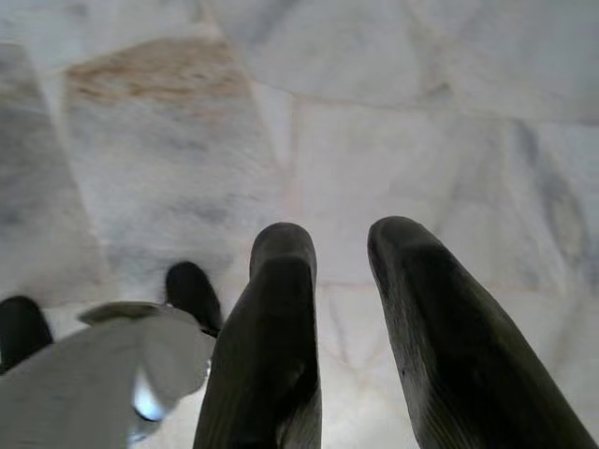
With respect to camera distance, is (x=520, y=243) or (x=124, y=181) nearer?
(x=124, y=181)

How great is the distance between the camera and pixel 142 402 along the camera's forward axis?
269 millimetres

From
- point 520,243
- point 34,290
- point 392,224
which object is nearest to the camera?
point 392,224

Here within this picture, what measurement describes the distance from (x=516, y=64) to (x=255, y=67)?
23.81 inches

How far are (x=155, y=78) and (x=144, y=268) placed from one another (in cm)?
31.7

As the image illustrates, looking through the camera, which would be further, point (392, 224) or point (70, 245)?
point (70, 245)

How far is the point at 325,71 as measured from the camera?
65.9 centimetres

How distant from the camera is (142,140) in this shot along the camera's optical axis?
62.1 centimetres

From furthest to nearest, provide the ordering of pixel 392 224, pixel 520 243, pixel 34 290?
pixel 520 243
pixel 34 290
pixel 392 224

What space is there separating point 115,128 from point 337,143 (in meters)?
0.37

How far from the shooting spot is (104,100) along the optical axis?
0.61 metres

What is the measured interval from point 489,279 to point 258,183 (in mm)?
467

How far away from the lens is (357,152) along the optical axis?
66.7cm

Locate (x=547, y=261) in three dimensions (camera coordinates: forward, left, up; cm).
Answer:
(73.5, -48.3, -7.6)

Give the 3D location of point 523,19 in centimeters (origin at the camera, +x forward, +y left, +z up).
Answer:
(85.9, -51.2, 46.6)

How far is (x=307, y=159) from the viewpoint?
656mm

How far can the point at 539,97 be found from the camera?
2.774 ft

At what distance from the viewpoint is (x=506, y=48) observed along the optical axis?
84.3 cm

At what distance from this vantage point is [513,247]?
2.373ft

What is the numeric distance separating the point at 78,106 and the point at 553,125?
952mm

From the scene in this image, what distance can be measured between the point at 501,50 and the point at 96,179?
2.858 ft

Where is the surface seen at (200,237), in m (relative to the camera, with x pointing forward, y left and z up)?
(0.635, 0.167, -0.025)

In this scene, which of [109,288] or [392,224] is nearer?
[392,224]
